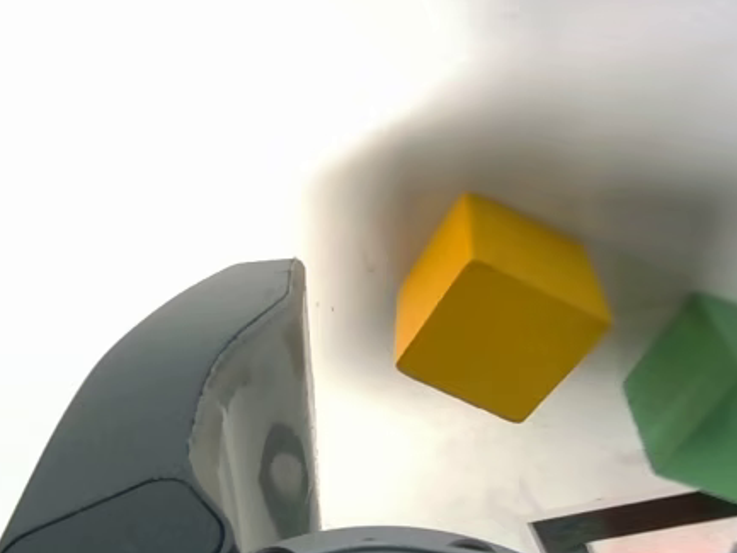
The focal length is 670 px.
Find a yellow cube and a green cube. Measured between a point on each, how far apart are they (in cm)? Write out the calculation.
Yellow cube: pixel (502, 308), depth ≈ 16.4 cm
Green cube: pixel (715, 393), depth ≈ 17.3 cm
Offset across the image ≈ 6.3 cm
Depth offset = 17.3 − 16.4 = 0.9 cm
Straight-line distance = √(offset across the image² + depth offset²) = √(6.3² + 0.9²) = 6.4 cm
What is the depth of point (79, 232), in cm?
21.9
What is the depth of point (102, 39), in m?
0.18
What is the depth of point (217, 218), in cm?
20.8
